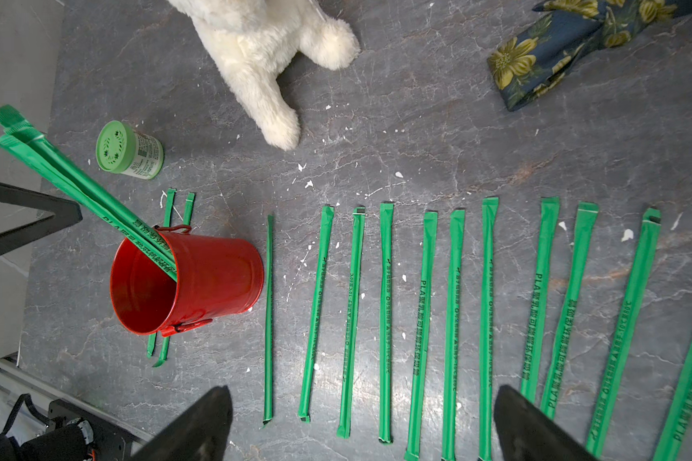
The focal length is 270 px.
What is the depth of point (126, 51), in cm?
46.3
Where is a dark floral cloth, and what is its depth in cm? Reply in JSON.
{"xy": [582, 26], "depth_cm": 22.4}
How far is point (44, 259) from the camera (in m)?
0.510
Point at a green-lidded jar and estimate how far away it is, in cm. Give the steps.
Location: (130, 153)
Edges: (122, 173), (137, 132)
Span in pixels = √((137 − 122)² + (173 − 132)²) = 44 px
Physical span ≈ 5.8 cm
Distance = focal length × physical span / span in pixels = 270 × 5.8 / 44 = 35.6 cm
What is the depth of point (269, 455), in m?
0.330
